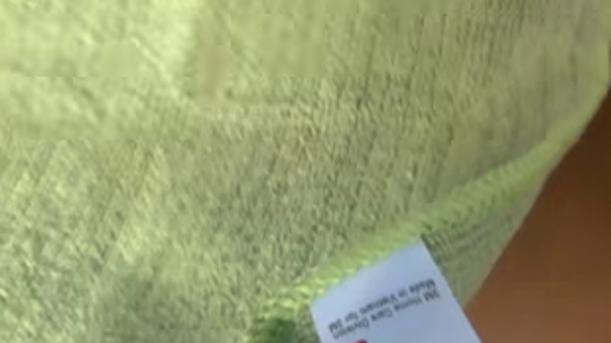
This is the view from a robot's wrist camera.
Locate the cloth with one point.
Answer: (x=89, y=184)
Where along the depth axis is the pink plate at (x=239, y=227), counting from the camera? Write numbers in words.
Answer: No pink plate in this image
